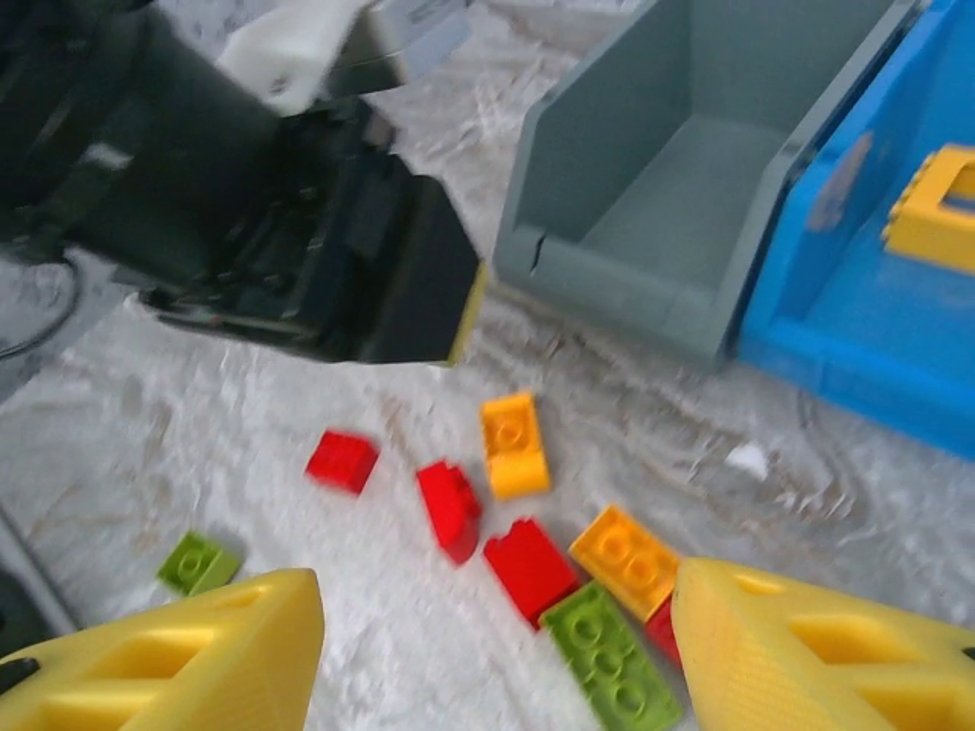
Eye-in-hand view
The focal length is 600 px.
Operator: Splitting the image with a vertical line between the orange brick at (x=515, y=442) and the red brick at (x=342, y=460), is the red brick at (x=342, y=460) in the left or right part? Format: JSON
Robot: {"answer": "left"}
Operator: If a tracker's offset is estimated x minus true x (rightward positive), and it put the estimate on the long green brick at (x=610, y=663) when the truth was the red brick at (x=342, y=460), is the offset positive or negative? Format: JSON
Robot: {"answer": "positive"}
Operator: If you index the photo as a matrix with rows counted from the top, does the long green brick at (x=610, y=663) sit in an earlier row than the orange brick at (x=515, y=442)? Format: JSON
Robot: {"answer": "no"}
